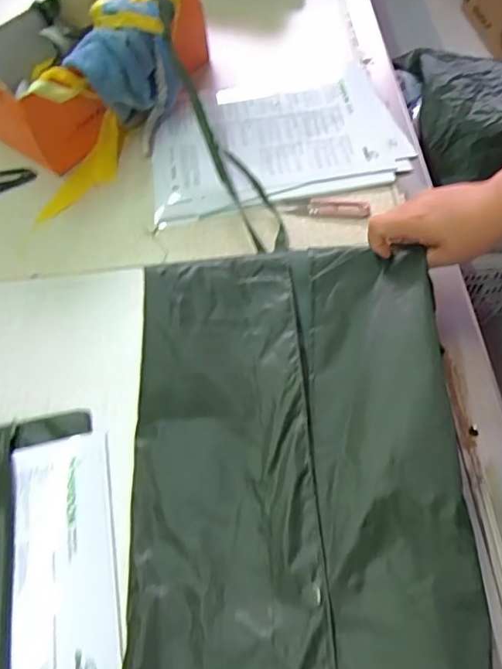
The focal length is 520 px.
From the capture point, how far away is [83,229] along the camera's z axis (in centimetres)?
61.3

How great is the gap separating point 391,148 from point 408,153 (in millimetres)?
23

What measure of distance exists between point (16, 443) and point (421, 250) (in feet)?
1.339

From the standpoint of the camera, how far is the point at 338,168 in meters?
0.623

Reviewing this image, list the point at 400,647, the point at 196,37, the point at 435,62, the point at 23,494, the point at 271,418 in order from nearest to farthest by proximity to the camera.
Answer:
the point at 400,647 → the point at 271,418 → the point at 23,494 → the point at 196,37 → the point at 435,62

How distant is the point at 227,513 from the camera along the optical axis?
38.5 cm

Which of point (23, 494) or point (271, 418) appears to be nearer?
point (271, 418)

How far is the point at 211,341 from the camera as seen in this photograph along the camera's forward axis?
448 mm

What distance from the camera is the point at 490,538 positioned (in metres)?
0.422

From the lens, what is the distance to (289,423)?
40.8 centimetres

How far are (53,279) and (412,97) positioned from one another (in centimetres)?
99.4

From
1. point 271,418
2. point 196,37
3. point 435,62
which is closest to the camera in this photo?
point 271,418

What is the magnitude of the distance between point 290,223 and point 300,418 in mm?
269

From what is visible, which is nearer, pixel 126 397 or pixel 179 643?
pixel 179 643

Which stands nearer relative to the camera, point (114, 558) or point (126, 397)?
point (114, 558)

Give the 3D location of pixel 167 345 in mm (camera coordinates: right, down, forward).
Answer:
(-70, 8, 447)

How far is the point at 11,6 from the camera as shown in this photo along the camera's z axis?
91.4 centimetres

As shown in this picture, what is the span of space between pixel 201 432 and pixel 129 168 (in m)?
0.391

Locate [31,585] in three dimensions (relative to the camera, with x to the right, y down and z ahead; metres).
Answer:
(-0.174, 0.199, 0.438)

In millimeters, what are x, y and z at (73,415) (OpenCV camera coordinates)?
(-166, 75, 504)

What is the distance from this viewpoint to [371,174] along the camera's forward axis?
24.34 inches

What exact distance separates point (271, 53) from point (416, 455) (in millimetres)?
700

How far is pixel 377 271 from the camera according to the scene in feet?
1.548
